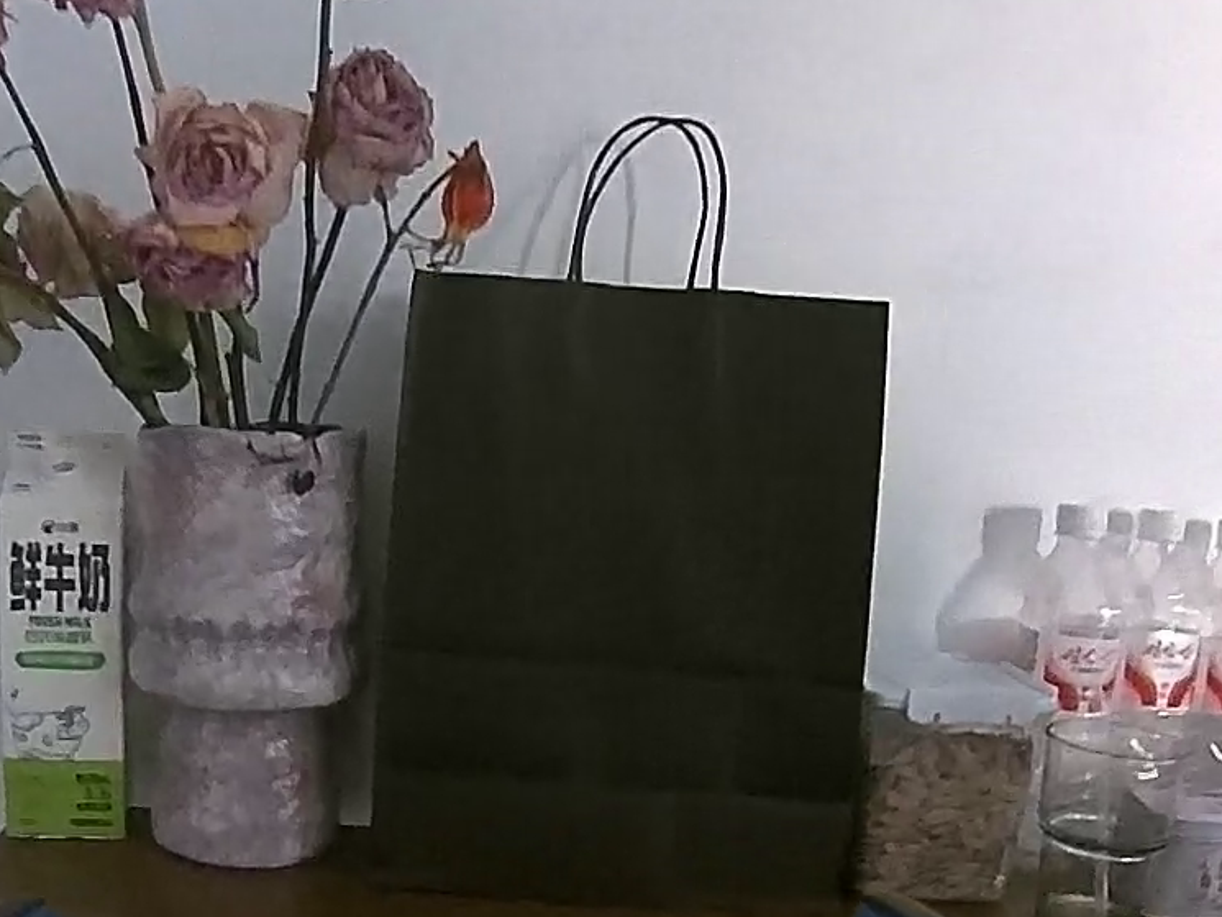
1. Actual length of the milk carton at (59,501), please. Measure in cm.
23.6 cm
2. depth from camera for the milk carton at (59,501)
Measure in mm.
666 mm
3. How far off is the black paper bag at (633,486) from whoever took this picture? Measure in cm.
62.8 cm
